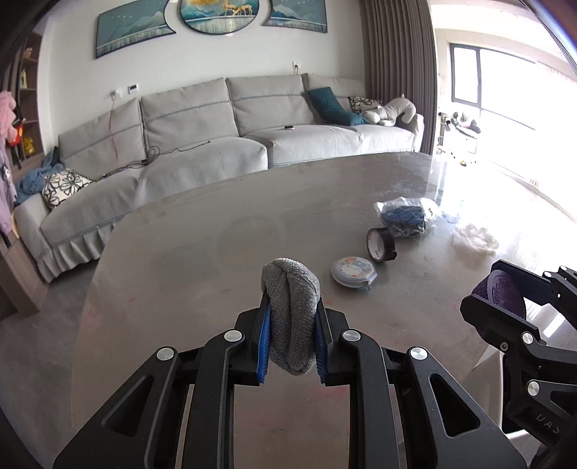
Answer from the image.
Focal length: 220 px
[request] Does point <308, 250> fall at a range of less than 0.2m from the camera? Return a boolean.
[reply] false
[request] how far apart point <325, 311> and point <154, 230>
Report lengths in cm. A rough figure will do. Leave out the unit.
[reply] 44
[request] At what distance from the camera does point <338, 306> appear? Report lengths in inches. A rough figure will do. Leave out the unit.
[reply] 10
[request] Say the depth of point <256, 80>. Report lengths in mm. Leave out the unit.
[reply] 1545
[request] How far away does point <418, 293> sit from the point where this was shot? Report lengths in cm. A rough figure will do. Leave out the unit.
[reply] 25
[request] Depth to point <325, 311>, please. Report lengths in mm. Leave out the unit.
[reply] 96
